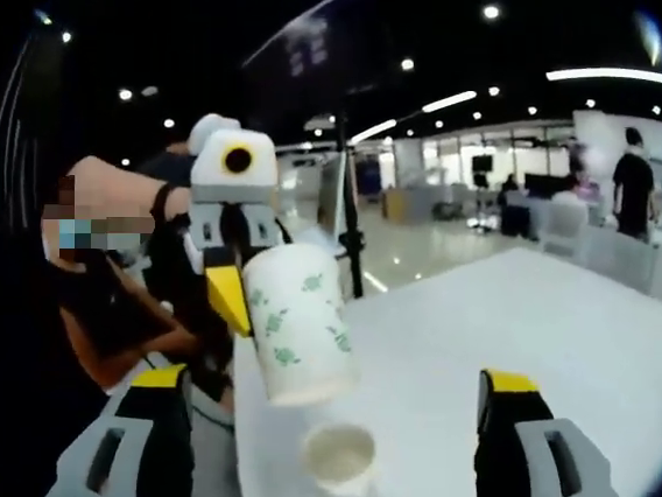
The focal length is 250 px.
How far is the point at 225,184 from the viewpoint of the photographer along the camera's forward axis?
0.192 m

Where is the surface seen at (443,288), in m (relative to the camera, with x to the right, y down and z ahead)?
(0.334, 0.116, 0.676)

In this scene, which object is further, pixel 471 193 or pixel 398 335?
pixel 471 193

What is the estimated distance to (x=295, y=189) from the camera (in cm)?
574.4

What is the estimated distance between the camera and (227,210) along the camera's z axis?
0.212 meters

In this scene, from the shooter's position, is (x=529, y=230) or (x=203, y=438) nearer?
(x=203, y=438)

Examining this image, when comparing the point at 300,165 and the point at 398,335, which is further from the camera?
the point at 300,165

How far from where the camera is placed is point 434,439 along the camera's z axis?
240 millimetres

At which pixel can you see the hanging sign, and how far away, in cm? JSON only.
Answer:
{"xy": [311, 51], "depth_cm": 51.0}

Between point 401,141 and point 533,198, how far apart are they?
3148 millimetres

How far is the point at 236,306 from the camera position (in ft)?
0.451

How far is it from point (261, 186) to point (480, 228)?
5278 millimetres

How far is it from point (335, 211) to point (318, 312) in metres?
0.508

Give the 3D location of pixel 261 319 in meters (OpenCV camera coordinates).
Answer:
(-0.039, 0.039, 0.130)

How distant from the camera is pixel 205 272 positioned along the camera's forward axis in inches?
5.89

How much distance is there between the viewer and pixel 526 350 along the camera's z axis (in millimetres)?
349

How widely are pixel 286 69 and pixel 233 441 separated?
2.931ft

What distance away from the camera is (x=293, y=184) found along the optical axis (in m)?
5.737
